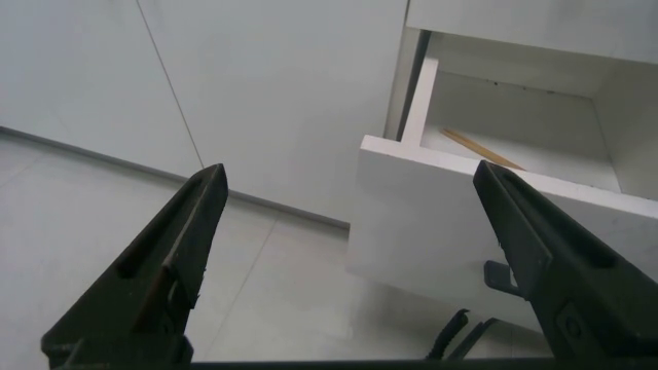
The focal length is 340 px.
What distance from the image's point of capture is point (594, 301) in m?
0.07

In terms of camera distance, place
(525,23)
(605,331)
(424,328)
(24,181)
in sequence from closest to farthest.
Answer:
(605,331) < (525,23) < (424,328) < (24,181)

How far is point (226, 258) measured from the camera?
0.75 m

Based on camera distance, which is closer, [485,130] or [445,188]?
[445,188]

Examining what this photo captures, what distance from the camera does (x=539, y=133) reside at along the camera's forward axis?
526 millimetres

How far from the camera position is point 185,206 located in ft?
0.33

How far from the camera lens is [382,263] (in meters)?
0.36

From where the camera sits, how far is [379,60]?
0.42m

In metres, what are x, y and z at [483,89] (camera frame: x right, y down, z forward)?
(0.280, -0.172, 0.589)

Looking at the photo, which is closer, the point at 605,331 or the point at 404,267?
the point at 605,331

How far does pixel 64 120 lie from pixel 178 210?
85.3cm

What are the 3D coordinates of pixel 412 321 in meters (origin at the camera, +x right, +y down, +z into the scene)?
(0.174, 0.267, 0.666)

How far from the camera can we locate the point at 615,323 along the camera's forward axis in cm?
6.6

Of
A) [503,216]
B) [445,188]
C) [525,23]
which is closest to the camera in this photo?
[503,216]

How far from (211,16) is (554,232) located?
1.583 ft

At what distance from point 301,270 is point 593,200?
1.907 ft

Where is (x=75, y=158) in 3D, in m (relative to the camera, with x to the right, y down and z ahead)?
(-0.691, -0.078, 0.925)

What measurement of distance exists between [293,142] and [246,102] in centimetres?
10.0

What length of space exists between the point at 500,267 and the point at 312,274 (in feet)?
1.56

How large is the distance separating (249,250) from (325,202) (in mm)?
225

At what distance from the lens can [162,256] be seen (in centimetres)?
8.3

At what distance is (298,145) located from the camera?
57.7 cm
